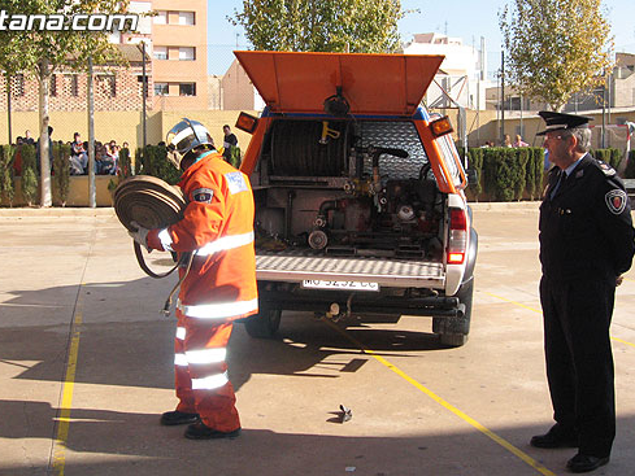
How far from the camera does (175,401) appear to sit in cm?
567

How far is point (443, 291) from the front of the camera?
634 cm

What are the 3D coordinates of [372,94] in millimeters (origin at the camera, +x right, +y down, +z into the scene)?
(451, -1190, 6810)

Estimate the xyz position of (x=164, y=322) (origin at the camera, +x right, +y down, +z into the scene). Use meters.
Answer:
(-1.50, 0.83, 8.14)

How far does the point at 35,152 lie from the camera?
66.6 feet

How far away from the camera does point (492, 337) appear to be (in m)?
7.60

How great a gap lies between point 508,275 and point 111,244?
6.79 meters

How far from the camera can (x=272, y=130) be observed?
746cm

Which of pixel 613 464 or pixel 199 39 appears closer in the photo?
pixel 613 464

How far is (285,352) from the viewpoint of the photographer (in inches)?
278

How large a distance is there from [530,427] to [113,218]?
15292mm

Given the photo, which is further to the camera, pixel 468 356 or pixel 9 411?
pixel 468 356

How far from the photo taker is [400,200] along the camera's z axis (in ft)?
25.2

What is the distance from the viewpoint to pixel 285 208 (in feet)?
25.7

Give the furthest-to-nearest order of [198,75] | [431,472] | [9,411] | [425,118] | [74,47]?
[198,75]
[74,47]
[425,118]
[9,411]
[431,472]

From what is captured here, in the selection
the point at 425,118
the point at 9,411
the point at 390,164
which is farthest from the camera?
the point at 390,164

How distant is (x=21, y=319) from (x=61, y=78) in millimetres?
36818

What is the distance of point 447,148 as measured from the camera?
7.60m

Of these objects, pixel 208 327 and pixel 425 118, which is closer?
pixel 208 327

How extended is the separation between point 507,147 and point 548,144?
19401mm

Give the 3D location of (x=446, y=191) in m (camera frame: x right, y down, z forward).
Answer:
(1.03, -0.38, 6.61)

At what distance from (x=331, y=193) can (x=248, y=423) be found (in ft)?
10.0

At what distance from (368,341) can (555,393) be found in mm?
2865
